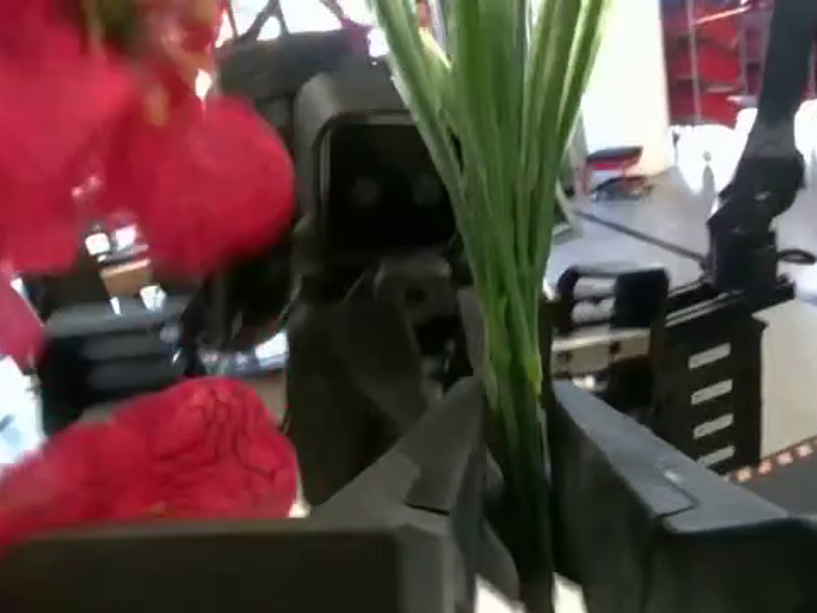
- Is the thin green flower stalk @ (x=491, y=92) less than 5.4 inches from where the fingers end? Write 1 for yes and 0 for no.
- 1
